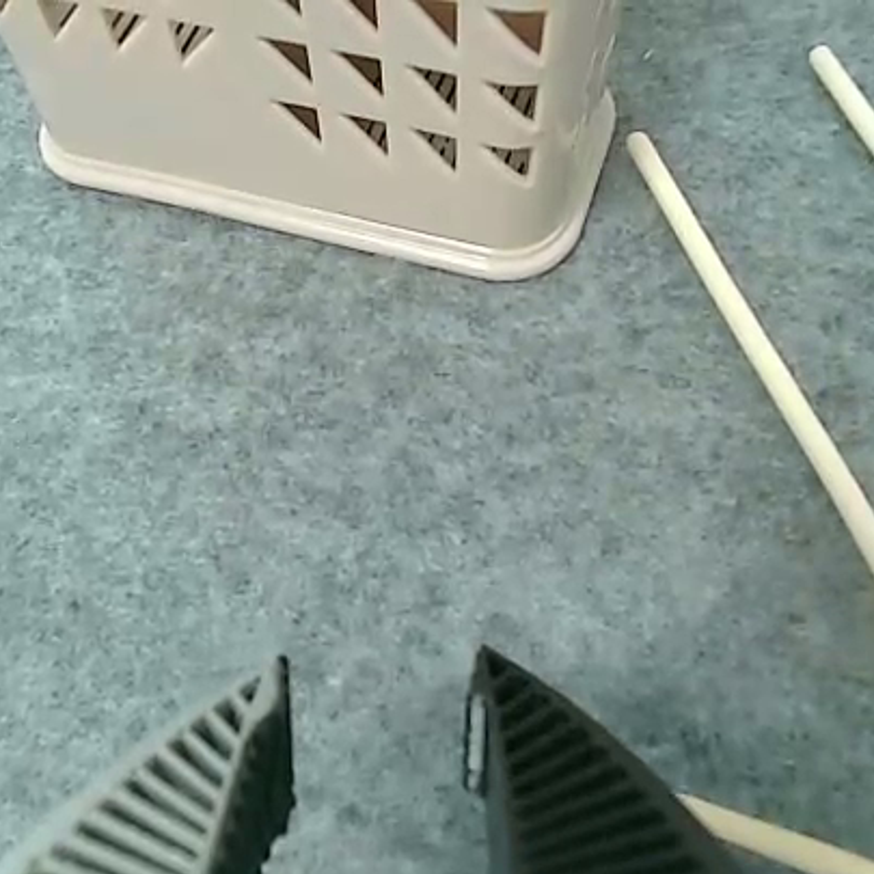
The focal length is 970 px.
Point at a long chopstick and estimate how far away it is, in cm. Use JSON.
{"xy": [853, 521], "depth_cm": 19.8}
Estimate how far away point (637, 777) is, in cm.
10.3
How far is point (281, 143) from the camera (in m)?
0.23
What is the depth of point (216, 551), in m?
0.21
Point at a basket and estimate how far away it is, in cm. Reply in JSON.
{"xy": [359, 130], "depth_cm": 21.4}
